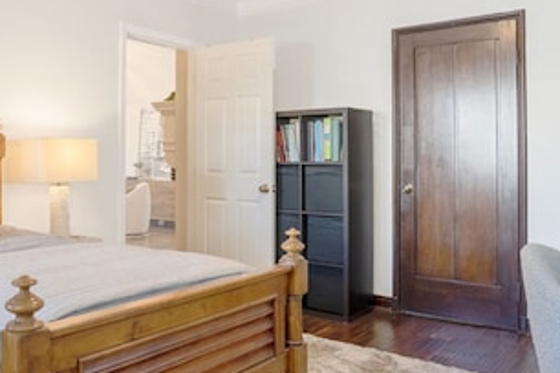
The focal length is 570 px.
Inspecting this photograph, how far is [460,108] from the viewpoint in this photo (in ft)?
13.5

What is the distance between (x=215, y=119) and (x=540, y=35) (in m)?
2.41

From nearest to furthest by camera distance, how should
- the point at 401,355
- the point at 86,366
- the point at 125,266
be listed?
the point at 86,366, the point at 125,266, the point at 401,355

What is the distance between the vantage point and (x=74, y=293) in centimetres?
153

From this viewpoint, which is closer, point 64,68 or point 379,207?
point 64,68

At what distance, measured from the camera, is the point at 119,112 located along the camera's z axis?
407 centimetres

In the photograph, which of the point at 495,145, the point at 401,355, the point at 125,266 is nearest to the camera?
the point at 125,266

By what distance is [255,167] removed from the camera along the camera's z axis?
436 cm

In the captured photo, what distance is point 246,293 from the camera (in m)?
1.84

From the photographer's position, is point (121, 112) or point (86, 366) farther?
point (121, 112)

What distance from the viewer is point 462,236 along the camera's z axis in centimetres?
411

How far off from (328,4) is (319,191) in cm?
156

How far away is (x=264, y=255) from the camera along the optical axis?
4314 mm

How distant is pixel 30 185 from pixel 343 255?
2.19 metres

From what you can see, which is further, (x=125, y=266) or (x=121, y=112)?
(x=121, y=112)

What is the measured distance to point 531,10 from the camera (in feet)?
12.6

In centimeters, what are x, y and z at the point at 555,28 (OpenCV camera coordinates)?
(177, -103, 378)

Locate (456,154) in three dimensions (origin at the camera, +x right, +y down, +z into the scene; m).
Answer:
(1.24, -0.23, 4.12)

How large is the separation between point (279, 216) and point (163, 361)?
9.75 feet

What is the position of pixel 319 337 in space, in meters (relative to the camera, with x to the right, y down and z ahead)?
(0.24, 0.96, 3.70)

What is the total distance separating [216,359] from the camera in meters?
1.75

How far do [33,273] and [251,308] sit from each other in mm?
707

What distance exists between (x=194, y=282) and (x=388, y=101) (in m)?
2.98
